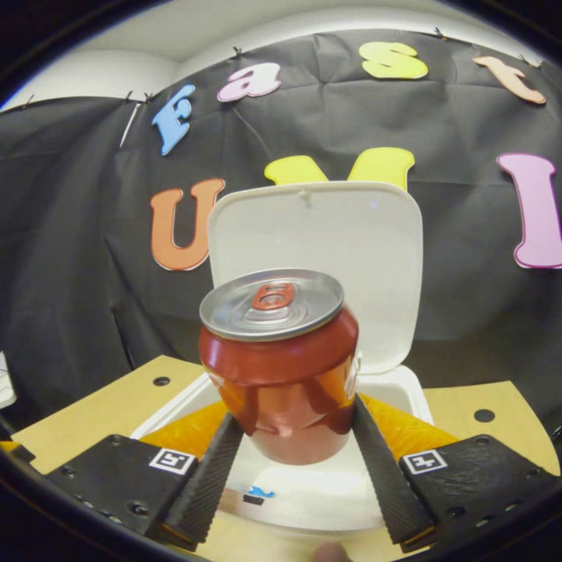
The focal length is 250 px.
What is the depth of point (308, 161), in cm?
52.1
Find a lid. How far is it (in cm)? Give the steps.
Position in the image: (272, 305)
Endpoints: (200, 314), (343, 295)
Apparent span = √((343 - 200)² + (314 - 295)²) = 144 px
Actual span ≈ 5.2 cm
Depth = focal length · actual span / apparent span = 250 · 5.2 / 144 = 9.0 cm
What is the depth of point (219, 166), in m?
0.614
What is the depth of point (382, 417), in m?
0.107
